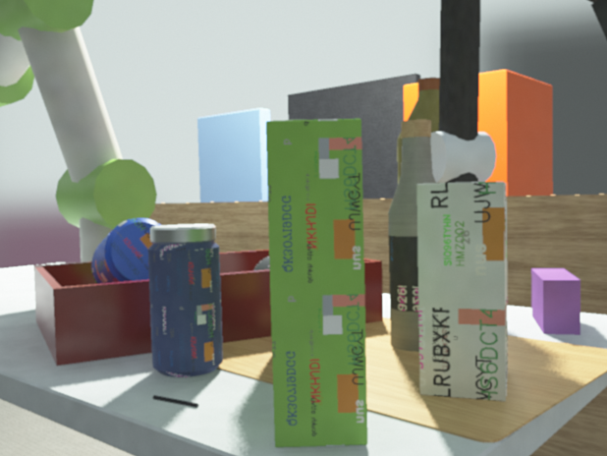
How much distance separates the camera from the point at [161, 253]? (in mm) Digits only. Answer: 545
the jar at [185, 300] or the block at [556, 302] nearer to camera Answer: jar
Which is farther from the spot the photo was taken from, the box at [317, 282] or the point at [478, 228]? Answer: point at [478, 228]
Which one is more distant from the lens: the point at [432, 271] or the point at [340, 294]? Answer: point at [432, 271]
Compute the depth of the point at [379, 324] in camera coordinates. (in mm) Digits only. Answer: 754
